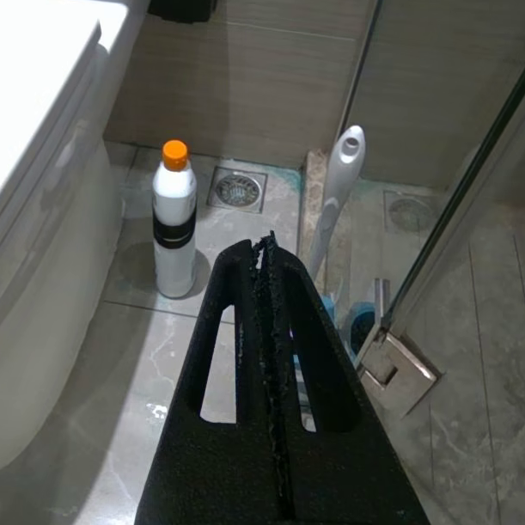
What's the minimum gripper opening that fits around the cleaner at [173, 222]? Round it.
That'd be about 2 inches.
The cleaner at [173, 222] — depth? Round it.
I'd estimate 29 inches.
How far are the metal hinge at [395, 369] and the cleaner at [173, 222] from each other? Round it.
Just about 14 inches.
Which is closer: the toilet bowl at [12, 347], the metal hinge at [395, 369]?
It looks like the metal hinge is nearer.
